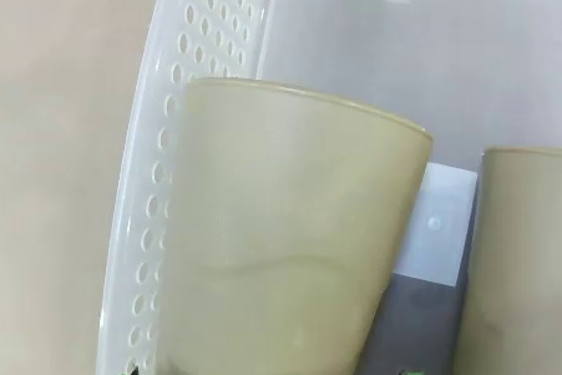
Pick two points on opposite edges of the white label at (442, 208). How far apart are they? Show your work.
Physical size ≈ 5.2 cm
Opposite edges: (424, 280), (453, 167)
Apparent size = √((453 - 424)² + (280 - 167)²) = 117 px
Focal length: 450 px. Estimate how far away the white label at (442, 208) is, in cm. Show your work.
Distance = focal length × physical size / apparent size = 450 × 5.2 / 117 = 20.0 cm
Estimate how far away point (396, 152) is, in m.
0.12
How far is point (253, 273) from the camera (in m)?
0.12
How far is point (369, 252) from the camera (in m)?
0.13
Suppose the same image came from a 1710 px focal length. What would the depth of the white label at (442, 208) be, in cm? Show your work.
Distance = focal length × physical size / apparent size = 1710 × 5.2 / 117 = 76.0 cm
